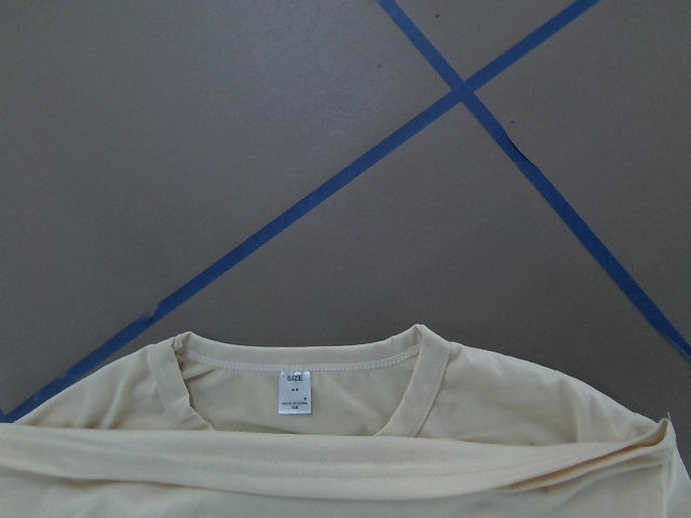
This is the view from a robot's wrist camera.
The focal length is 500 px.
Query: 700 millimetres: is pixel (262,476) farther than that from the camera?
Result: No
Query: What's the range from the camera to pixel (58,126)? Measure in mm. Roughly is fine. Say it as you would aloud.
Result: Three hundred seventy-eight millimetres
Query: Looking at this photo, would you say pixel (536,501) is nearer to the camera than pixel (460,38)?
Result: Yes
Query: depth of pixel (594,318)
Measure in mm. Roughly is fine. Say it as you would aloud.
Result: Three hundred five millimetres
